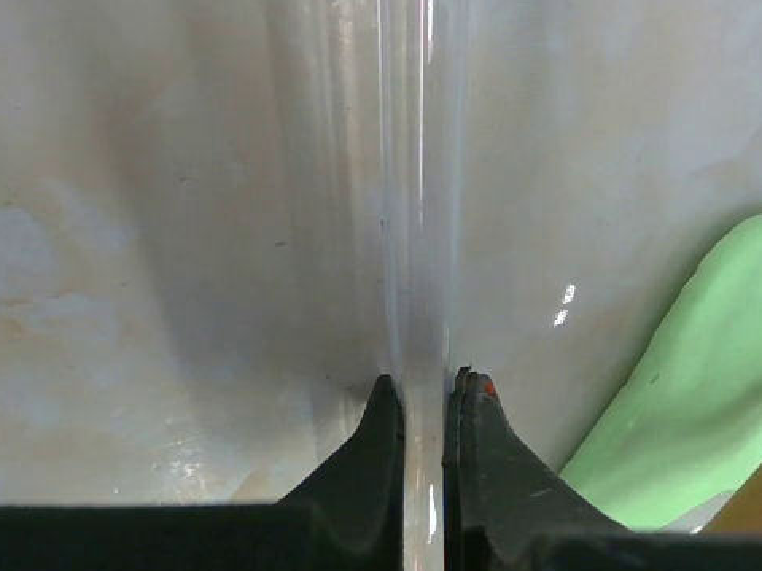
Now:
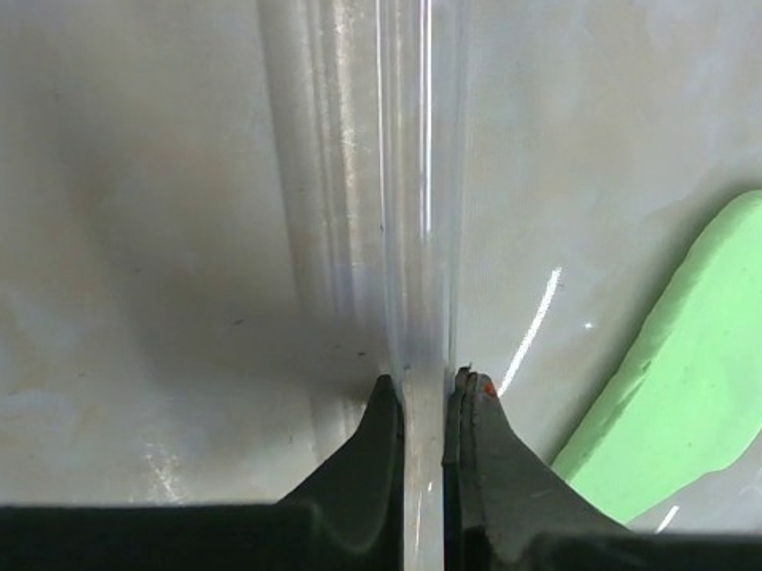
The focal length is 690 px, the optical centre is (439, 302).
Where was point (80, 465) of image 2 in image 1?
[119, 381]
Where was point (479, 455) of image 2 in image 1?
on the gripper
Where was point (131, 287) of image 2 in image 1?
[178, 194]
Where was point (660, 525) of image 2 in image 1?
on the gripper
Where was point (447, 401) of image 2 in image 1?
on the gripper
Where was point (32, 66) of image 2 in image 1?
out of view
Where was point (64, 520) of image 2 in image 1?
on the gripper
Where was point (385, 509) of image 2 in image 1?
on the gripper
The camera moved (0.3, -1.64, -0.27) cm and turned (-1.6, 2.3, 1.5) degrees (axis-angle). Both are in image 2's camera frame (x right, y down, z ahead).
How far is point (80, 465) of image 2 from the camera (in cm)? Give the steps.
Match in image 1: (119, 381)
Lens distortion: small
Without the rotation = (119, 381) rotated by (1.6, -2.3, -1.5) degrees = (88, 372)
Shift in y = 372 - 465 = -93 px
Pixels from centre = 372 - 302 = 70 px
Depth = (focal length × move down - pixels from centre × move ahead) / shift = (690 × (-1.64) - 70 × (-0.27)) / (-93) = (-1131.6 - (-18.9)) / (-93) = -1112.7 / (-93) = 12.0 cm
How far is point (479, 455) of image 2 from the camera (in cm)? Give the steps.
Match in image 1: it moves with the camera, so can't triangulate
Estimated depth ≈ 9.6 cm
